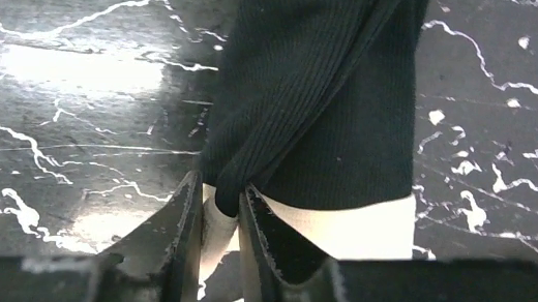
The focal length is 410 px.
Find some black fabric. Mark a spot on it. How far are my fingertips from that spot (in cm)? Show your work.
Where the fingertips would meet: pixel (220, 189), depth ≈ 14.9 cm
Black fabric: pixel (323, 41), depth ≈ 12.7 cm
Ahead = object depth - fingertip depth = 12.7 - 14.9 = -2.2 cm
Right of the fingertips ≈ 3.2 cm
Down from the fingertips ≈ -4.9 cm
Straight-line distance = sqrt(ahead^2 + right^2 + down^2) = sqrt((-2.2)^2 + 3.2^2 + (-4.9)^2) = 6.3 cm
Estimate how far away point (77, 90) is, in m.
0.169
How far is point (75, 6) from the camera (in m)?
0.161
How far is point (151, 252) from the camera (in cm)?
8.1
